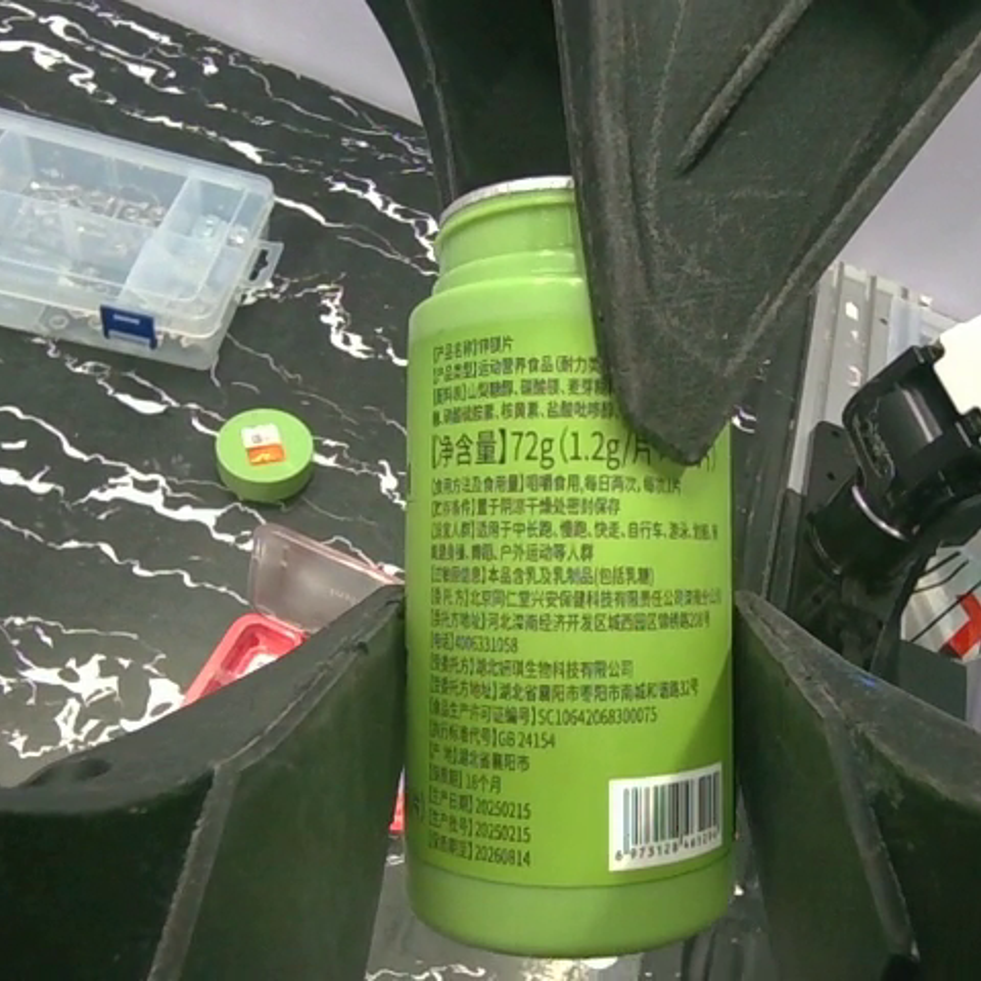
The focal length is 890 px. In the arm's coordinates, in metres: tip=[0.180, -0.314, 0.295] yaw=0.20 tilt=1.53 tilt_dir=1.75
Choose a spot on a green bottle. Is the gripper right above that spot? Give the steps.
Green bottle: pixel (569, 775)
Going straight down, the gripper lands at: (566, 603)
Offset right in the image ≈ -0.004 m
Offset up in the image ≈ -0.036 m
Image right, in the arm's axes = (cos(yaw), sin(yaw)) = (cos(0.20), sin(0.20)) = (0.980, 0.199)
Image up, in the arm's axes = (-sin(yaw), cos(yaw)) = (-0.199, 0.980)
Move = offset right × image right + offset up × image up = -0.004 × (0.980, 0.199) + (-0.036) × (-0.199, 0.980) = (0.003, -0.036) m
Goal = tip + move = (0.180, -0.314) + (0.003, -0.036) = (0.183, -0.350) m
Length of the move = √(0.003² + (-0.036)²) = 0.036 m
Lined up (within 0.02 m)? 0.036 ≥ 0.02, so no
